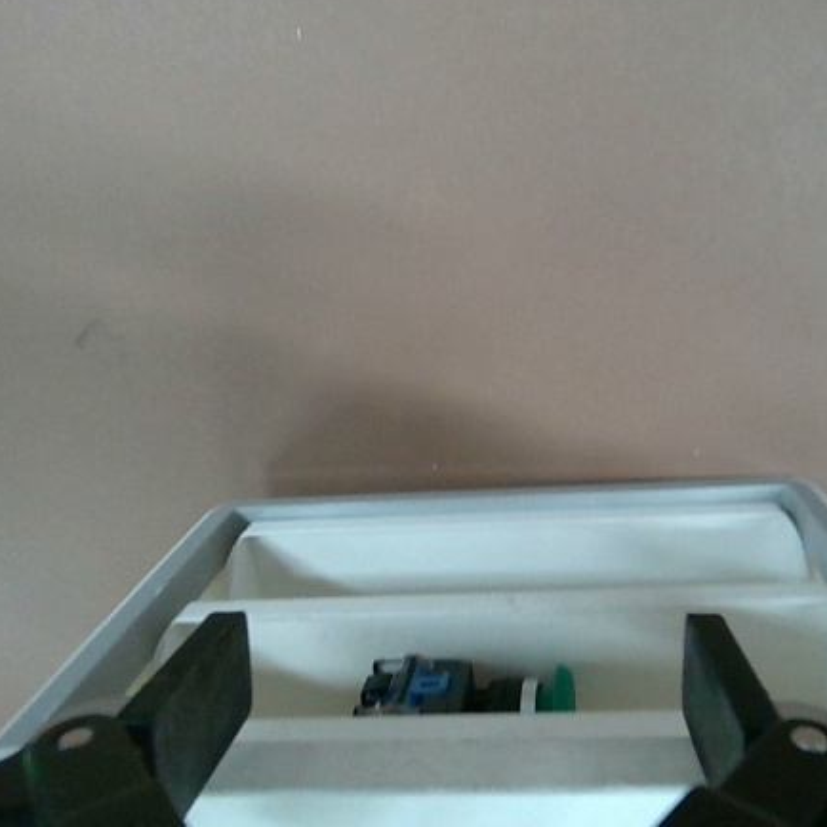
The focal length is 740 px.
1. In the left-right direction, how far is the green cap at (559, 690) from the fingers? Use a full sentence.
Measured sideways from the fingers, the position of the green cap at (559, 690) is 2.7 cm right.
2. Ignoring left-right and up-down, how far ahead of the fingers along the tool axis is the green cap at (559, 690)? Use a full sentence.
In the gripper's forward direction, the gap from the tips to the green cap at (559, 690) measures 9.5 cm.
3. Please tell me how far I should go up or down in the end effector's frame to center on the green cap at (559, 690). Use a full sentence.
In the tool frame, the up-or-down offset from the tool line to the green cap at (559, 690) is 5.9 cm down.
